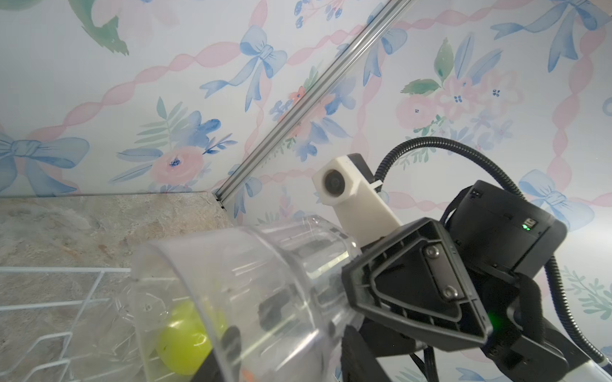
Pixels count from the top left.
- less depth (pixel 224,94 vs pixel 352,370): Pixel 352,370
- pixel 70,335 distance from viewpoint: 11in
- Euclidean distance pixel 352,370 to pixel 449,133: 27in
- viewer distance to pixel 528,93: 23in
- pixel 96,161 distance to camera: 16in
- estimated depth of pixel 132,224: 18in
- line length pixel 70,335 to pixel 224,94: 17in
